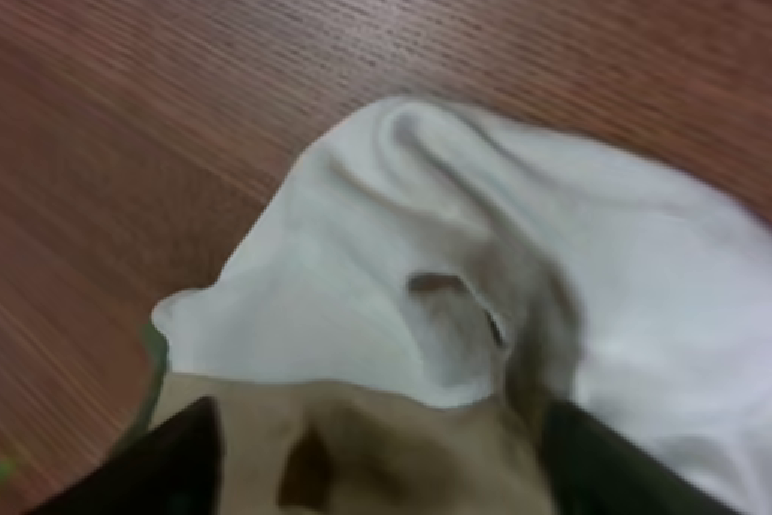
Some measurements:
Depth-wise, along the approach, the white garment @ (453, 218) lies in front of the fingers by 44 mm.
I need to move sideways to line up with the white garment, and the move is 15 mm to the right.
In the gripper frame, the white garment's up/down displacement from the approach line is 26 mm up.
